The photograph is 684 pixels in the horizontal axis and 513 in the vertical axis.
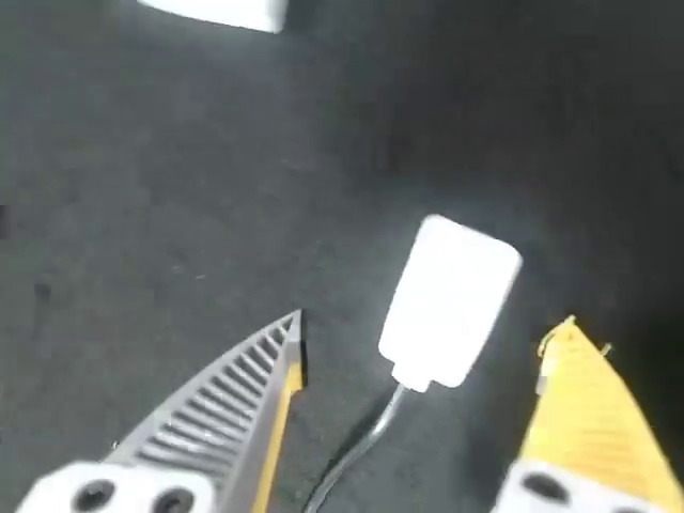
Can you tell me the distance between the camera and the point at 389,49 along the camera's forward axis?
17.5cm

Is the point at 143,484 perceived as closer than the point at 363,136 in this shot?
Yes

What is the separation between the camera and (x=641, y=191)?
161mm

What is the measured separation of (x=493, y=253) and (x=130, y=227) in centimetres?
14.8

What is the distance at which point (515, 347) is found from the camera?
175 mm

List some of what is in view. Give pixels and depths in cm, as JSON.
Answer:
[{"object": "cabled socket", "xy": [449, 294], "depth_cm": 15.4}]

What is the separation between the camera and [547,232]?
16.9 cm

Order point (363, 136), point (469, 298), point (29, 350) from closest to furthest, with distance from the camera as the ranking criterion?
point (469, 298) < point (363, 136) < point (29, 350)

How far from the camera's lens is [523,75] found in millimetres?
166

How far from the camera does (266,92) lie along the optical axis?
187mm

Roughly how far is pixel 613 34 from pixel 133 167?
184 mm

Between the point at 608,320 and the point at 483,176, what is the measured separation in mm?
65

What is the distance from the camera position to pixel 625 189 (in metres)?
0.16

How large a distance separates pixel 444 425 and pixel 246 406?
0.368 ft

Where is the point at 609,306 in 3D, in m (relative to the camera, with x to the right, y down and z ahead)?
(0.095, 0.019, 0.166)

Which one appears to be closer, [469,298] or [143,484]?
[143,484]

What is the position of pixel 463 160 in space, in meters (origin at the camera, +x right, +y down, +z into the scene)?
(0.047, -0.032, 0.173)

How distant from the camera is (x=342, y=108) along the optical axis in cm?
18.1
